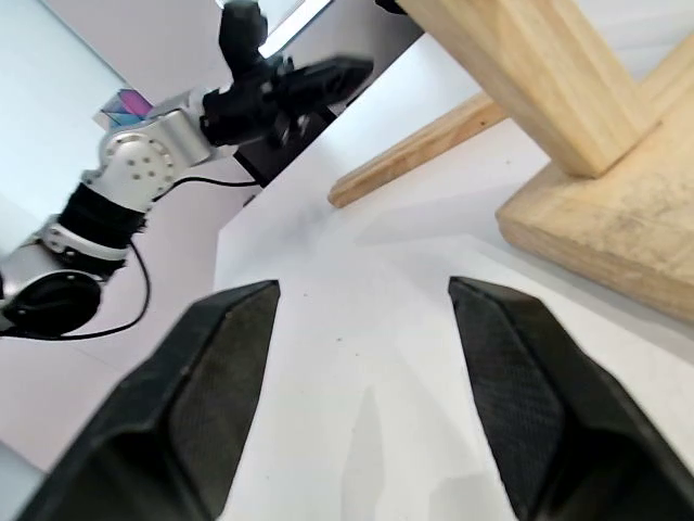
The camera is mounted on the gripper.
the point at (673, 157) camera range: 12.1 centimetres
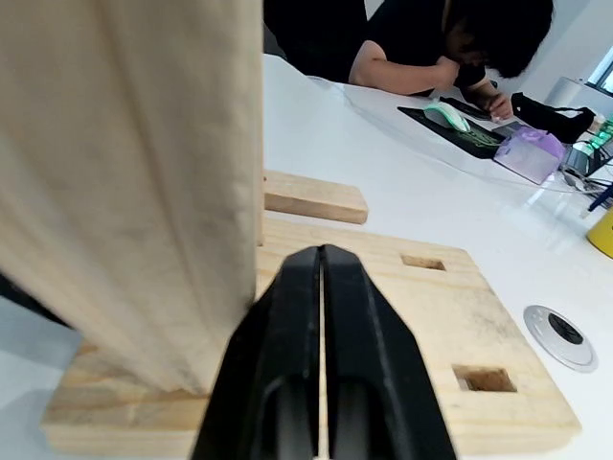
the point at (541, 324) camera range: 23.7 centimetres
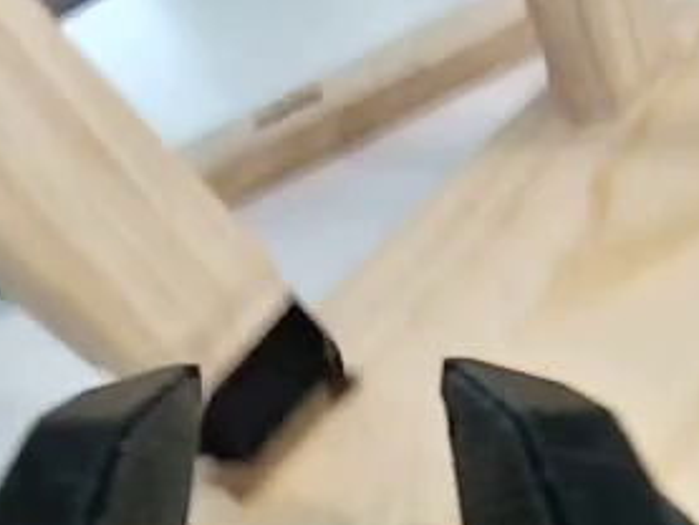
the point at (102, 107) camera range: 13.0 centimetres
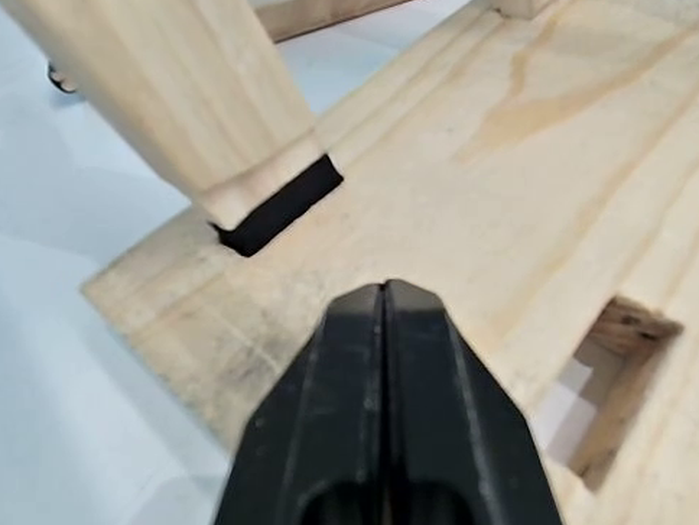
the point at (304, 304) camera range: 10.7 centimetres
